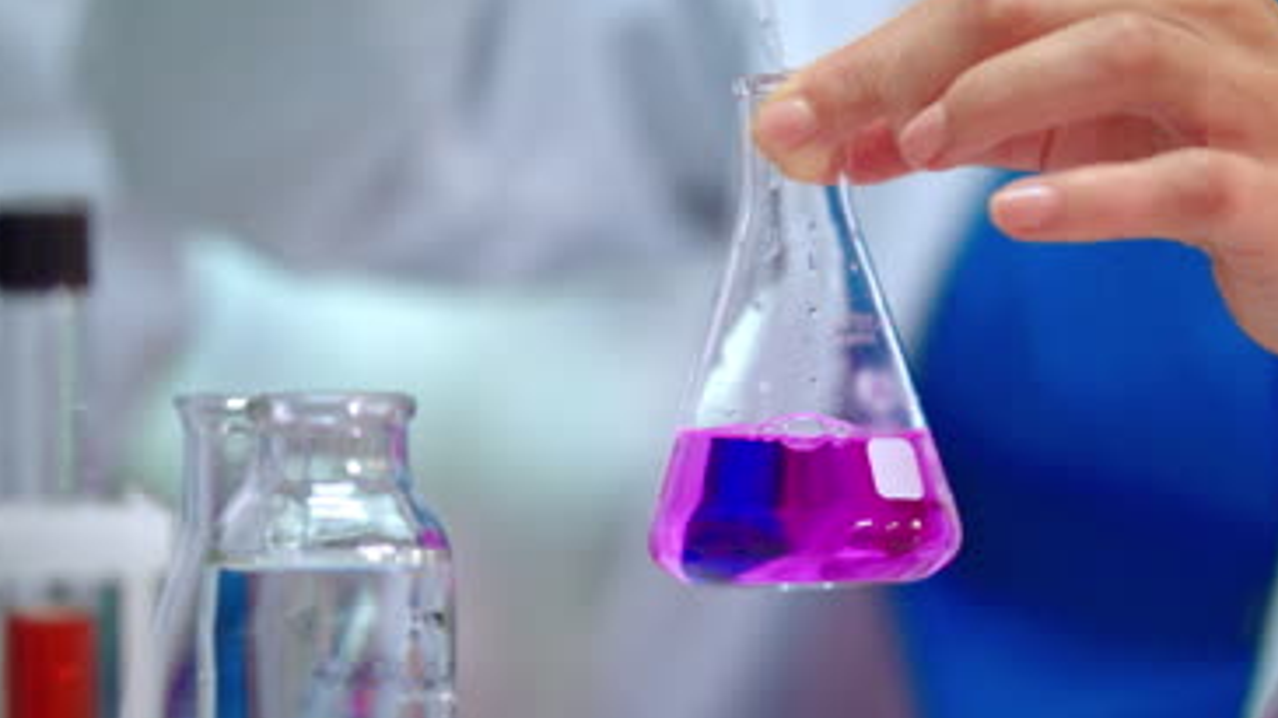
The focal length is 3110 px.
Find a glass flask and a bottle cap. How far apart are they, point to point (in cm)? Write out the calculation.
Glass flask: pixel (800, 408), depth: about 58.3 cm
Bottle cap: pixel (43, 243), depth: about 59.9 cm
Gap in the image plane: about 14.9 cm
Depth gap = 59.9 - 58.3 = 1.6 cm
Total distance = sqrt(gap in the image plane^2 + depth gap^2) = sqrt(14.9^2 + 1.6^2) = 15.0 cm
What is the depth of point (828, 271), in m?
0.61
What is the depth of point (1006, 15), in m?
0.58
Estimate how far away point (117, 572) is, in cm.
57.2
